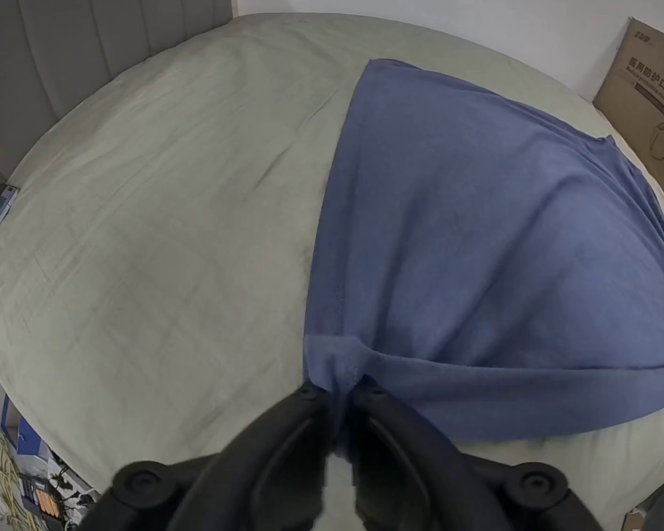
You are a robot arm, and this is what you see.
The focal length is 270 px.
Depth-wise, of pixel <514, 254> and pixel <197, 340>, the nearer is pixel <197, 340>.
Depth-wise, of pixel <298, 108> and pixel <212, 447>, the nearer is pixel <212, 447>.
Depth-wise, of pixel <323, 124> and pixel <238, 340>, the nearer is pixel <238, 340>.
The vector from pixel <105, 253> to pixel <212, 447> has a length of 15 centimetres.
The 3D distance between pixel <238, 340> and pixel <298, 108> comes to 23 centimetres.
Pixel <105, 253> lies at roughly 15 centimetres from the camera.
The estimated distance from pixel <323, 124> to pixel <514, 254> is 19 centimetres.
